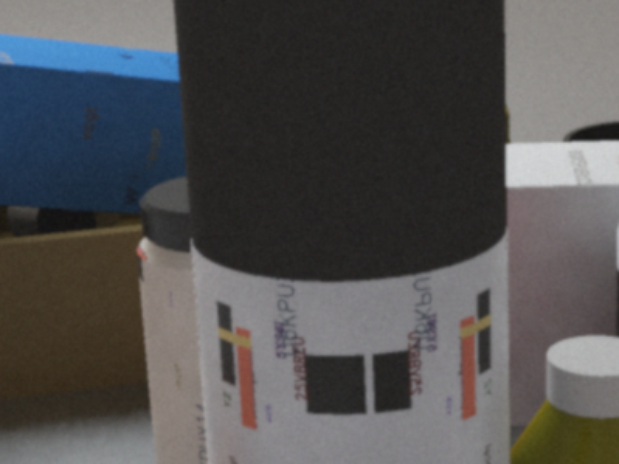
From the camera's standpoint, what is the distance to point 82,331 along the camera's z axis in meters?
0.709

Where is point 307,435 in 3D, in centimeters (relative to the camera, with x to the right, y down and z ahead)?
(0.0, 5.3, 40.4)

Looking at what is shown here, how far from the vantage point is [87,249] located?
2.290ft

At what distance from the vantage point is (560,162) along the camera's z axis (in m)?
0.656

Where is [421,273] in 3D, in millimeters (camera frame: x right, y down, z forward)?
(28, 11, 392)

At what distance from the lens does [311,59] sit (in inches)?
14.63

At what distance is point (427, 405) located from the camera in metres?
0.403

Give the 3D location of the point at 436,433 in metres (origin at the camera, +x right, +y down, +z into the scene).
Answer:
(0.034, 0.053, 0.407)

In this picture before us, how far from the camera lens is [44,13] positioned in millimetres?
1724

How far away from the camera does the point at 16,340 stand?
2.312ft

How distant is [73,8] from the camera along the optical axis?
174.4 cm

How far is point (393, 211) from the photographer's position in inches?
15.12
